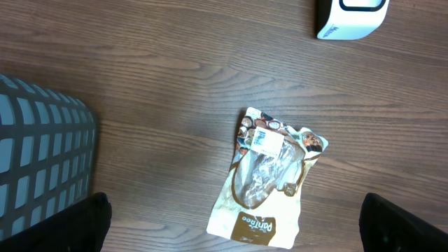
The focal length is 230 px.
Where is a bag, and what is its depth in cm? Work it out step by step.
Location: (255, 212)
Edges: (230, 170), (300, 193)
Apparent span = sqrt((300 - 230)**2 + (193 - 170)**2) = 74 px
True span ~ 13.0 cm
Distance from the camera = focal length * true span / apparent span = 230 * 13.0 / 74 = 40.4 cm
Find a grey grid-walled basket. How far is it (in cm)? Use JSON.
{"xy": [49, 129], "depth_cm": 22.2}
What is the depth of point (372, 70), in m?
0.411
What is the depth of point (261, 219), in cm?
37.8
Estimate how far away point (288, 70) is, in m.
0.398
